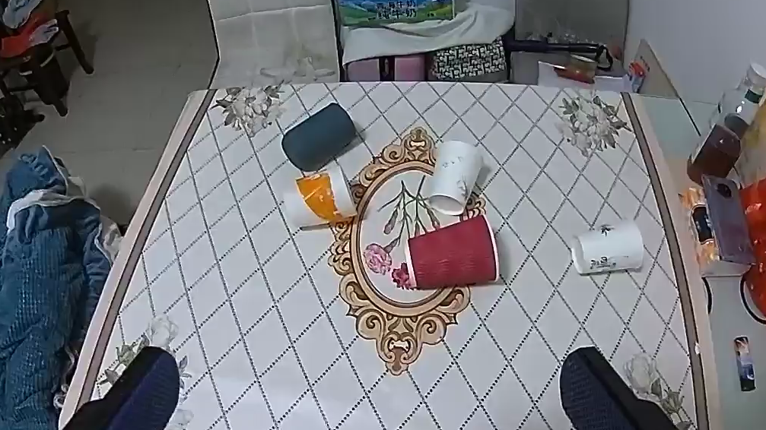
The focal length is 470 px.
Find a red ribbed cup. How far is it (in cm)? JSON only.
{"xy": [454, 254], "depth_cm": 55.0}
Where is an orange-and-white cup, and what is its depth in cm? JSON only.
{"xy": [319, 199], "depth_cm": 61.9}
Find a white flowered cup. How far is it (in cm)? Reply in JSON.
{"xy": [456, 176], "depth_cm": 63.6}
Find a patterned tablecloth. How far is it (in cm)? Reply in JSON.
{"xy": [287, 380], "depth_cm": 53.7}
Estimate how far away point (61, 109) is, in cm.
206.7
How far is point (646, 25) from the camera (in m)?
1.172
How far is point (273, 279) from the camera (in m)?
0.622
